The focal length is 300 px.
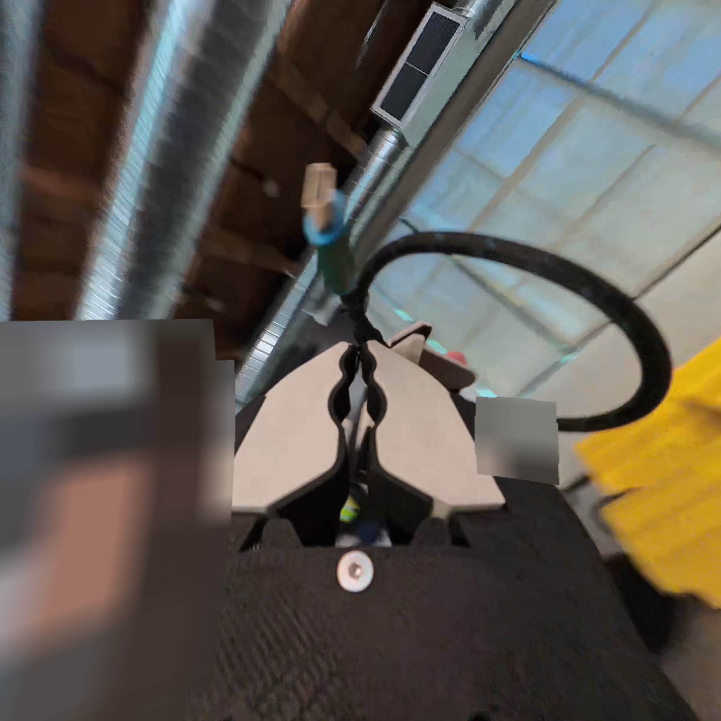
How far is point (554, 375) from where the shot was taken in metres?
2.466

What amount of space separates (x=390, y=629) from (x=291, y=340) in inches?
132.34

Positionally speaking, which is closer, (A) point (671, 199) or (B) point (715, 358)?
(B) point (715, 358)

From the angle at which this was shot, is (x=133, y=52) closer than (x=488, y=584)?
No

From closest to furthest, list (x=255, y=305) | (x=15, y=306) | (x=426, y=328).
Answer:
(x=426, y=328), (x=15, y=306), (x=255, y=305)

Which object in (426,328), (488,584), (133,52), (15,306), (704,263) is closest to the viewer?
(488,584)

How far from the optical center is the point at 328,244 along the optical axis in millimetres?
85

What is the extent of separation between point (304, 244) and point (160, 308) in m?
1.764

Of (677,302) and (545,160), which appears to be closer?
(677,302)

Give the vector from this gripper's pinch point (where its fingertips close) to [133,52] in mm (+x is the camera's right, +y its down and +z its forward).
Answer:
(-1230, -1662, 1495)

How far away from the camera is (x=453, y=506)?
6.4 centimetres

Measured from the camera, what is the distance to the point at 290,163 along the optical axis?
8.656ft

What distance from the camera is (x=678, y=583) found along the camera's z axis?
24.7 centimetres

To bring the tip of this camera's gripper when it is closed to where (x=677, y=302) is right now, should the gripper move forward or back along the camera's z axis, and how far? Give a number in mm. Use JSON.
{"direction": "forward", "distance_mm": 1906}

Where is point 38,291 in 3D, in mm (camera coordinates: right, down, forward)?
(-2297, -492, 2160)

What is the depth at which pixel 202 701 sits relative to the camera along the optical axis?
0.125ft

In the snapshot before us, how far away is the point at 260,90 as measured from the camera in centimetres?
212.2

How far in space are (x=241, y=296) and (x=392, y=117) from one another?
7.208 feet

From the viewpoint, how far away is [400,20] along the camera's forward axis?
237.2 centimetres

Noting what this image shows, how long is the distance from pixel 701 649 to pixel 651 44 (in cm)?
355.7

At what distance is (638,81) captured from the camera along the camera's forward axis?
2160 mm

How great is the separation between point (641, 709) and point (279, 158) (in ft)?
10.341

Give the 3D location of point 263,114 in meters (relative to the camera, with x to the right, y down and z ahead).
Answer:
(-0.718, -1.824, 2.245)

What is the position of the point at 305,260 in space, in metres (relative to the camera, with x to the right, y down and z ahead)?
(-0.516, -0.933, 2.820)

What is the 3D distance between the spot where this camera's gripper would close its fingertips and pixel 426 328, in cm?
3.4

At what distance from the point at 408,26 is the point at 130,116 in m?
2.369

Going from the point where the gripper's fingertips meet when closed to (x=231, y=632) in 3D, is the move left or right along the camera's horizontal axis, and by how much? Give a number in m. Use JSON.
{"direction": "left", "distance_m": 0.017}
